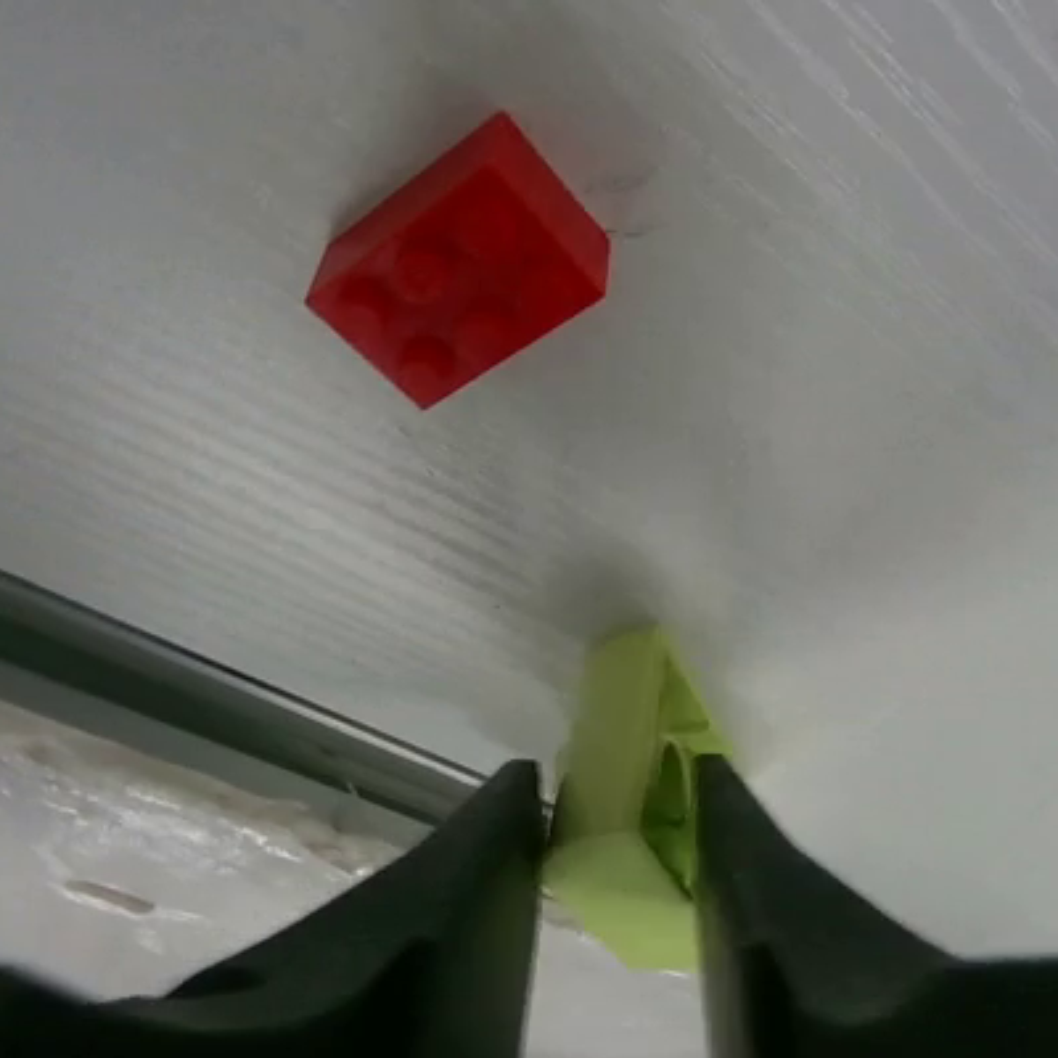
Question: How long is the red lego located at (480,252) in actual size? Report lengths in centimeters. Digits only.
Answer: 2.5

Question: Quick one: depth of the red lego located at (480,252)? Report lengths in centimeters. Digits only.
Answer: 9.3

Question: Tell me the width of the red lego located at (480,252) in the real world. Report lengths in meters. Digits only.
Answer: 0.017

